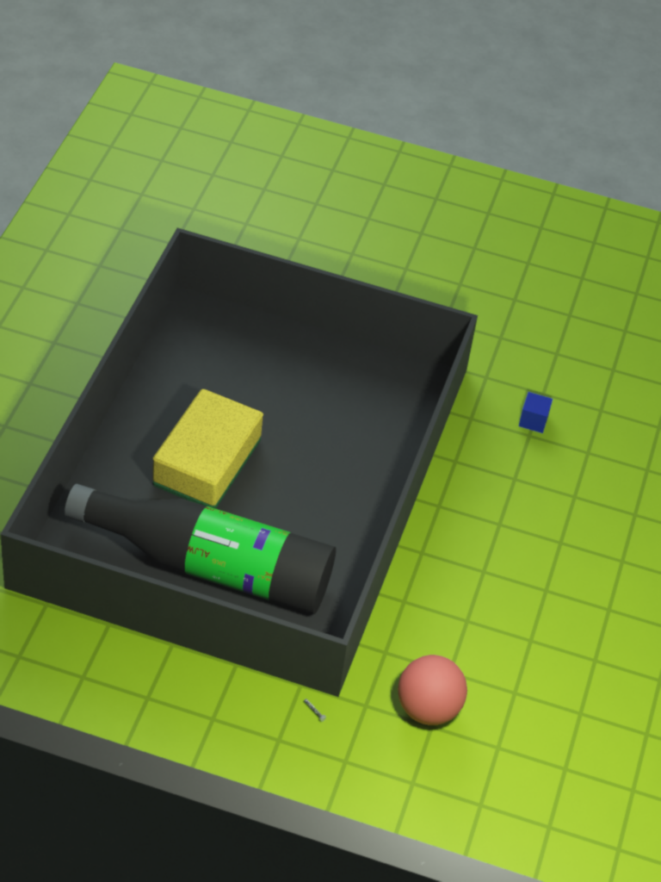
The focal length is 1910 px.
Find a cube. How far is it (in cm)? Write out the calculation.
Pixel: (535, 413)
Opposite edges: (530, 429), (540, 395)
Apparent size = sqrt((540 - 530)^2 + (429 - 395)^2) = 35 px
True size ≈ 3.2 cm
Distance = focal length * true size / apparent size = 1910 * 3.2 / 35 = 174.6 cm
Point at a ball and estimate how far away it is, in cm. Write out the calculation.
Pixel: (432, 690)
Opposite edges: (432, 655), (432, 724)
Apparent size = 724 - 655 = 69 px
True size ≈ 5.6 cm
Distance = focal length * true size / apparent size = 1910 * 5.6 / 69 = 155.0 cm
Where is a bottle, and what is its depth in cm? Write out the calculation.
Pixel: (214, 545)
Opposite edges: (67, 499), (328, 581)
Apparent size = sqrt((328 - 67)^2 + (581 - 499)^2) = 274 px
True size ≈ 23.4 cm
Distance = focal length * true size / apparent size = 1910 * 23.4 / 274 = 163.1 cm
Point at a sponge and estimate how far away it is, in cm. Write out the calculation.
Pixel: (206, 449)
Opposite edges: (176, 495), (237, 402)
Apparent size = sqrt((237 - 176)^2 + (495 - 402)^2) = 111 px
True size ≈ 10.3 cm
Distance = focal length * true size / apparent size = 1910 * 10.3 / 111 = 177.2 cm
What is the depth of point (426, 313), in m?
1.796
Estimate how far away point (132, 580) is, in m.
1.557
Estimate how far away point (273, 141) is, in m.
2.035
